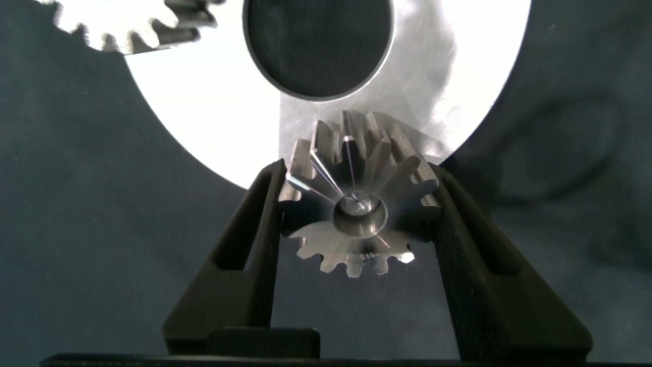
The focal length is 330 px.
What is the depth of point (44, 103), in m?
0.136
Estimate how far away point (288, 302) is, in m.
0.182
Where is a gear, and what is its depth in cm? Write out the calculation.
Location: (357, 198)
Edge pixels: (287, 173), (433, 219)
Span in pixels = √((433 − 287)² + (219 − 173)²) = 153 px
Real span ≈ 4.7 cm
Distance from the camera = focal length × real span ÷ span in pixels = 330 × 4.7 ÷ 153 = 10.1 cm
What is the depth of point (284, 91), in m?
0.128
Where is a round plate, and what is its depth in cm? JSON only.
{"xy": [238, 121], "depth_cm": 13.2}
